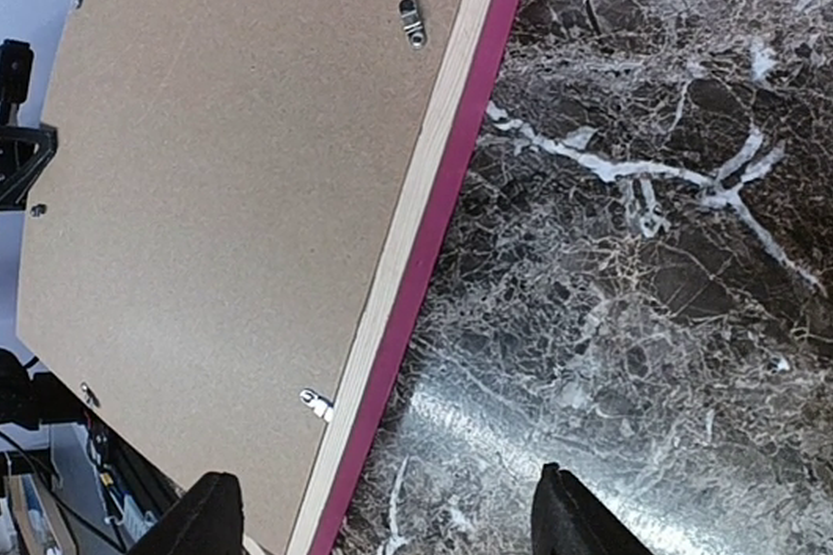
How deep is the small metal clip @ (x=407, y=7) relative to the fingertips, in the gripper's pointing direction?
0.178 meters.
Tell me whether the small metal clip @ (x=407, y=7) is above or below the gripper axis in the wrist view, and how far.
Up 0.078 meters.
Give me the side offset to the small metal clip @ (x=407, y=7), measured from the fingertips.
Right 0.009 meters.
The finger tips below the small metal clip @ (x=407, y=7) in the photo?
Yes.
